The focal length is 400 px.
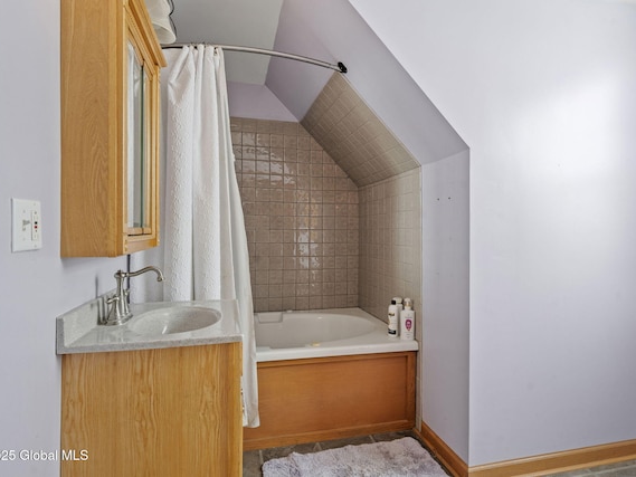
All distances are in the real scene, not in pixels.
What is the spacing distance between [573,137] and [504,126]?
1.32 ft

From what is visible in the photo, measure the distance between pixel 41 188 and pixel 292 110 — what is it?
2.38 metres

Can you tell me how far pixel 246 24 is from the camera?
92.3 inches

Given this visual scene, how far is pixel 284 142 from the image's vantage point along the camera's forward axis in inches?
127

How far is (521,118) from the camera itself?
185cm

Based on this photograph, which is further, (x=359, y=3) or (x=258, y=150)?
(x=258, y=150)

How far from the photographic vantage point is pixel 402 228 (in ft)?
8.39

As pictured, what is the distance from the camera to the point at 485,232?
180 cm

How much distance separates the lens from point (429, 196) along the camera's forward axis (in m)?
2.19

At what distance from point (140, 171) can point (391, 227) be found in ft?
5.63

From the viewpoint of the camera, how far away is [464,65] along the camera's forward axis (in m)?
1.80

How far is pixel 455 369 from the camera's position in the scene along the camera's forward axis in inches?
75.3

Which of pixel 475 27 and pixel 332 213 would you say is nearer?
pixel 475 27

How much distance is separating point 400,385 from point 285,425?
2.28ft

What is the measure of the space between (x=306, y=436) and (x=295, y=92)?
2.26m

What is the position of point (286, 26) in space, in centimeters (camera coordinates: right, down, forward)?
(-18, -122, 228)

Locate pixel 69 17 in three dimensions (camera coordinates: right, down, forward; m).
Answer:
(-0.69, -0.62, 1.14)

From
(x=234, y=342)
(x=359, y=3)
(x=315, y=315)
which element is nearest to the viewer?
(x=234, y=342)

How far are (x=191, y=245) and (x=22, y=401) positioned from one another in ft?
3.33

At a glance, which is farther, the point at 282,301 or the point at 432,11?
the point at 282,301

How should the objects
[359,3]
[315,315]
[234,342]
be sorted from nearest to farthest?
[234,342] < [359,3] < [315,315]

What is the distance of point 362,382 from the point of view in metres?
2.27

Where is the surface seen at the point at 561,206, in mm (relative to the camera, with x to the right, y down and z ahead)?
(1202, -160, 1910)
